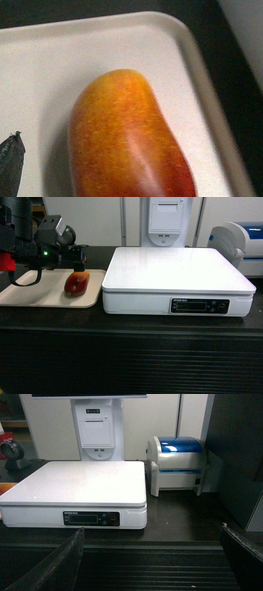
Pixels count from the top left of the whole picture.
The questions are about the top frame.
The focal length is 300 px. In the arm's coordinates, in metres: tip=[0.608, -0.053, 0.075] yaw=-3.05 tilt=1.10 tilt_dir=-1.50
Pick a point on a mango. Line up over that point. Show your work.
Mango: pixel (130, 169)
Where the gripper would land: (136, 174)
Error right in the image ≈ -0.003 m
Error up in the image ≈ 0.002 m
Image right, in the arm's axes = (cos(yaw), sin(yaw)) = (cos(-3.05), sin(-3.05)) = (-0.996, -0.091)
Image up, in the arm's axes = (-sin(yaw), cos(yaw)) = (0.091, -0.996)
Move = error right × image right + error up × image up = -0.003 × (-0.996, -0.091) + 0.002 × (0.091, -0.996) = (0.003, -0.002) m
Target = tip + move = (0.608, -0.053) + (0.003, -0.002) = (0.611, -0.055) m
Distance to move = √(0.003² + (-0.002)²) = 0.004 m
Lined up to begin with (within 0.02 m)? 0.004 < 0.02, so yes
